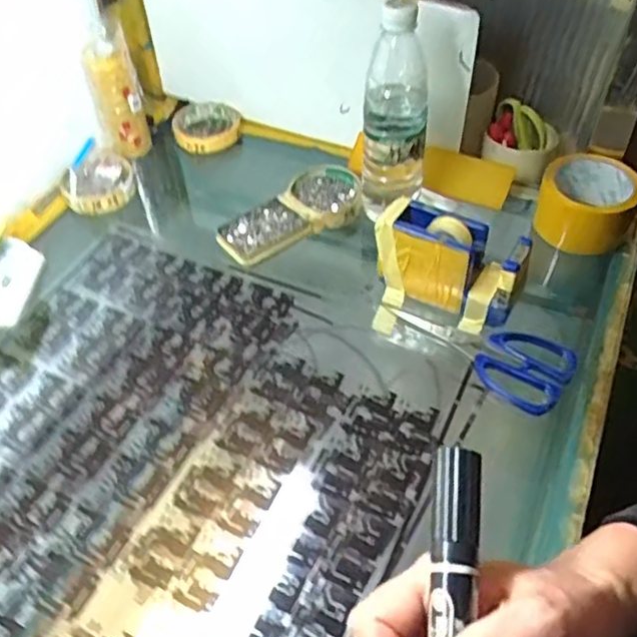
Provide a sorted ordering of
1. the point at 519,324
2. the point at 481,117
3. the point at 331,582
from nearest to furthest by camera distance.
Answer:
the point at 331,582, the point at 481,117, the point at 519,324

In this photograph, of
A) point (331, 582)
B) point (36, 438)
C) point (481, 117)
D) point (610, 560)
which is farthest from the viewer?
point (481, 117)

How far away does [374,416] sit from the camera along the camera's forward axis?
56.7 centimetres

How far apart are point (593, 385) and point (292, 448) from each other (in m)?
0.267

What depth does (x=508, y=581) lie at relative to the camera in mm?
273

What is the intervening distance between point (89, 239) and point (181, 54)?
27.0cm

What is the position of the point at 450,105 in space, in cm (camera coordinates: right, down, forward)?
(14.5, -23.5, 72.6)

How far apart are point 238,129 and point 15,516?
1.824 feet

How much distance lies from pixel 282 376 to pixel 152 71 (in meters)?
0.525

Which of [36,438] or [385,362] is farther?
[385,362]

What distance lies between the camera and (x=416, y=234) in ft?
1.973

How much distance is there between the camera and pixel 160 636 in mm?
458

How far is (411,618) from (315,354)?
0.570 meters

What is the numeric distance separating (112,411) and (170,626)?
0.193 metres

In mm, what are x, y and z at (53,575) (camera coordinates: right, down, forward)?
(-192, 186, 487)

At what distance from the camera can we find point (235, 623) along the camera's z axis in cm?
46.1

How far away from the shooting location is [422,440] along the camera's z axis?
1.801ft

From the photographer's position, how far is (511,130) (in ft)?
2.552

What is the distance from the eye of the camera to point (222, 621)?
1.517 ft

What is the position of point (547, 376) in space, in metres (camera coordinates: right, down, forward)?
(0.199, 0.050, 0.581)

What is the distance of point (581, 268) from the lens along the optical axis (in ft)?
2.838

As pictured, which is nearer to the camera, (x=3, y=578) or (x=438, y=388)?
(x=3, y=578)

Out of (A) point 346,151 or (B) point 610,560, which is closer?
(B) point 610,560
